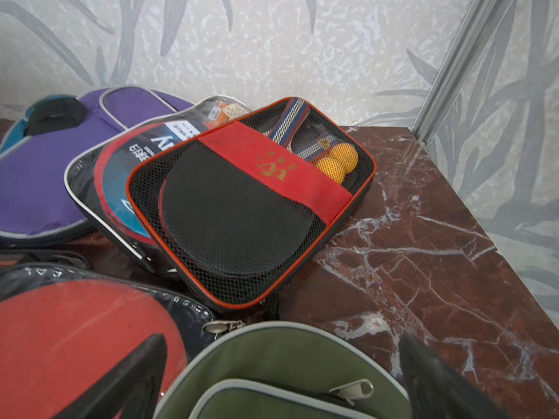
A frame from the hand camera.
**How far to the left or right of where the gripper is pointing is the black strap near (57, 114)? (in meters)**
left: 0.266 m

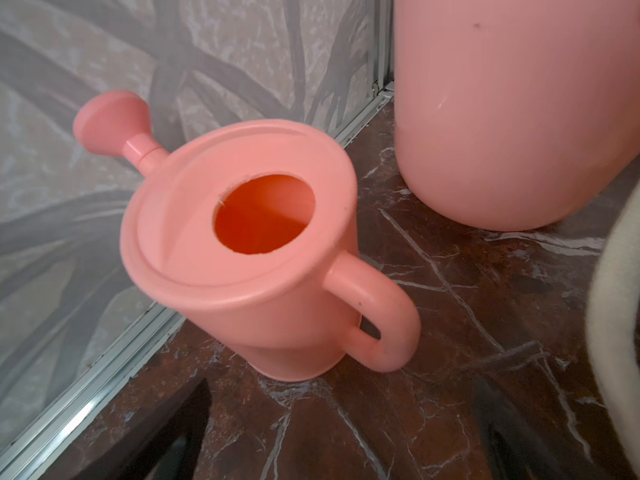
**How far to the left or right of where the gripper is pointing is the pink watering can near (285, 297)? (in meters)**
left: 0.018 m

